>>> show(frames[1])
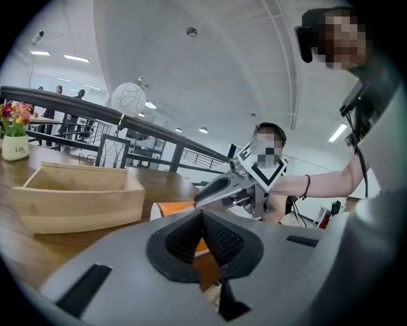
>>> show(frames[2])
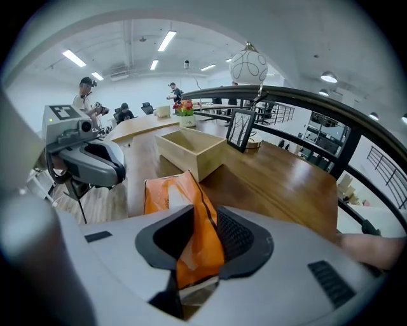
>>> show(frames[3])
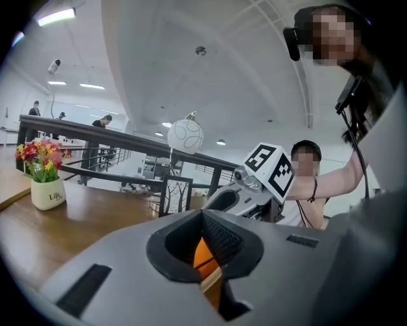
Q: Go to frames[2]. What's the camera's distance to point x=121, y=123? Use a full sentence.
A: Point x=121, y=123 is at a depth of 1.08 m.
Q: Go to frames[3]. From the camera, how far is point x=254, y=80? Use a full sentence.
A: The distance between the camera and point x=254, y=80 comes out to 1.95 m.
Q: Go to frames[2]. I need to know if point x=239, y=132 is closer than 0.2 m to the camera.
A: Nope
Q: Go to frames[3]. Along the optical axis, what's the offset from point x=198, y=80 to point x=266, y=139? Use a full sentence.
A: Behind point x=198, y=80, at a greater camera distance, sits point x=266, y=139, by 1.94 m.
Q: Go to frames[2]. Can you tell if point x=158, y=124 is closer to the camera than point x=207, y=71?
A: Yep
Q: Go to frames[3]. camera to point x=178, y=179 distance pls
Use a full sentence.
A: The camera sees point x=178, y=179 at a depth of 0.34 m.
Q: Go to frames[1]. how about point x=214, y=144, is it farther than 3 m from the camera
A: Yep
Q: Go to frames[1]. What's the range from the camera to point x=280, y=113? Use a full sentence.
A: Along the camera's viewing axis, point x=280, y=113 is 2.71 m out.
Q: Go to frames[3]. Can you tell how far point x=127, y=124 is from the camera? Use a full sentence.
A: Point x=127, y=124 lies at roughly 3.56 m from the camera.
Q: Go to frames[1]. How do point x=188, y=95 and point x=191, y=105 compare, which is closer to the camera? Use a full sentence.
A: Between point x=188, y=95 and point x=191, y=105, the lens is nearest to point x=188, y=95.
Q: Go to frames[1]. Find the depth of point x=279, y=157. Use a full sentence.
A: The z-distance from the camera to point x=279, y=157 is 0.14 m.
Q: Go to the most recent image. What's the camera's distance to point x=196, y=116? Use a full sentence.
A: Along the camera's viewing axis, point x=196, y=116 is 4.01 m out.
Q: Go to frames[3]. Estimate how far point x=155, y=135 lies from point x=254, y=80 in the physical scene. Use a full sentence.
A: Point x=254, y=80 and point x=155, y=135 sit about 5.88 m from each other.
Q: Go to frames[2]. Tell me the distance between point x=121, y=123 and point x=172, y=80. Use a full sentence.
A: Point x=121, y=123 and point x=172, y=80 are 4.58 m apart.
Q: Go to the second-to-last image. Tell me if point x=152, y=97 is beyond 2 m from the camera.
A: Yep
